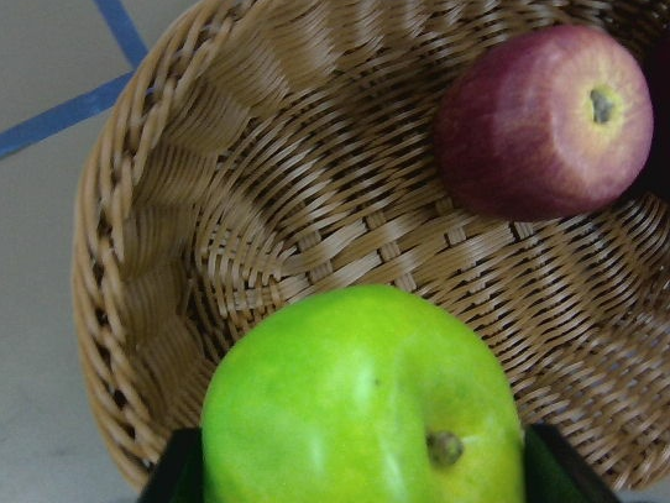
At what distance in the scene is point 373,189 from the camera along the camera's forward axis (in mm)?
256

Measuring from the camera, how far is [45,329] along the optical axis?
0.238 meters

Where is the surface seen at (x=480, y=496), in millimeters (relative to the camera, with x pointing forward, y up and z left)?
(132, -55, -33)

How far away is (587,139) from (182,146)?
0.145 m

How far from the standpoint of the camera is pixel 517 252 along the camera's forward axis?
0.278 meters

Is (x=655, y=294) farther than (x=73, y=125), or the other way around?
(x=655, y=294)

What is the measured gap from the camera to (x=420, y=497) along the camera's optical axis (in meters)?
0.125

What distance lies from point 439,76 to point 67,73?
0.164m

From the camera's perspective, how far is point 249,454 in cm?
12.8

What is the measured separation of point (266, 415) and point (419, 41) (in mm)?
194

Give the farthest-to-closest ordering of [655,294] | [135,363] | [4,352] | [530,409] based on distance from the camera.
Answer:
[655,294], [530,409], [4,352], [135,363]

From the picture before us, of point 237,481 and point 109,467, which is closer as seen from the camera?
point 237,481

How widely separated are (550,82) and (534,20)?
0.312ft

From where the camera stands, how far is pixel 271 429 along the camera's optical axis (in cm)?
12.8

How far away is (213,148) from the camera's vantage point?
22.9 cm

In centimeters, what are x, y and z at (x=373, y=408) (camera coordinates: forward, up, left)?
(12.7, -3.4, -0.8)

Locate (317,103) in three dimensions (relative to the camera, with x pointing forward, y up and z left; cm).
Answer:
(25.0, 6.5, 0.8)

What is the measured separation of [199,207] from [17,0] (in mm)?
114

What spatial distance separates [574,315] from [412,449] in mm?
191

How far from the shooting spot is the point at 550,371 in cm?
28.0

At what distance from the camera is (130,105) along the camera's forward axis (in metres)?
0.177

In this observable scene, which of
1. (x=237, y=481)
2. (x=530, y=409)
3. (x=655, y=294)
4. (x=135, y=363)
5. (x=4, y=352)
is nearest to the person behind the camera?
(x=237, y=481)

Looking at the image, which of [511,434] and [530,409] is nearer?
[511,434]
